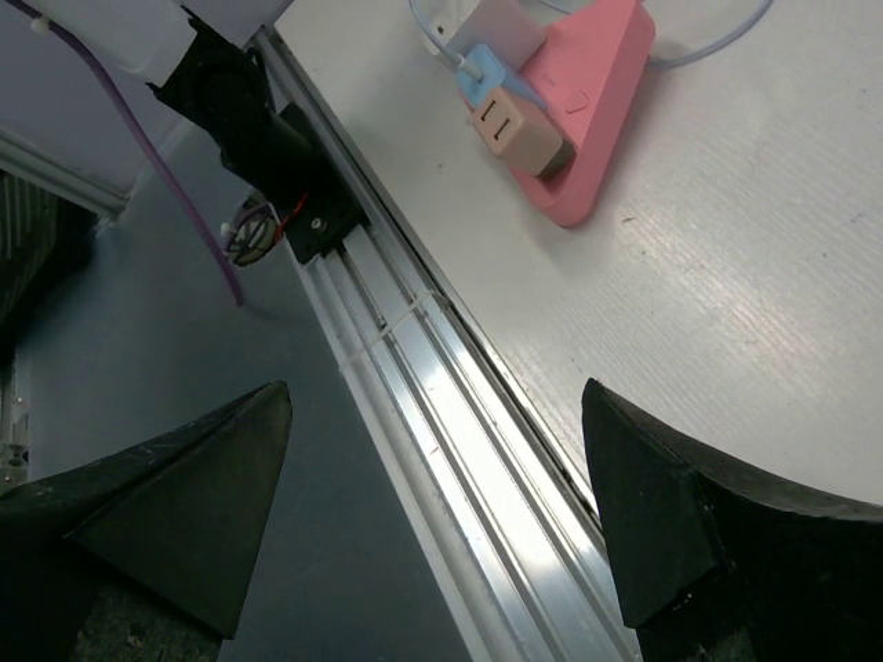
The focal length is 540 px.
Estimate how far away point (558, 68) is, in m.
0.331
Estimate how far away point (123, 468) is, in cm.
8.7
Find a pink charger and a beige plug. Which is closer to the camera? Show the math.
Pink charger: pixel (587, 69), depth ≈ 31.6 cm
Beige plug: pixel (513, 127), depth ≈ 27.9 cm
Compare the depths: 27.9 < 31.6
Answer: beige plug
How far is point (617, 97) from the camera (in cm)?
31.4
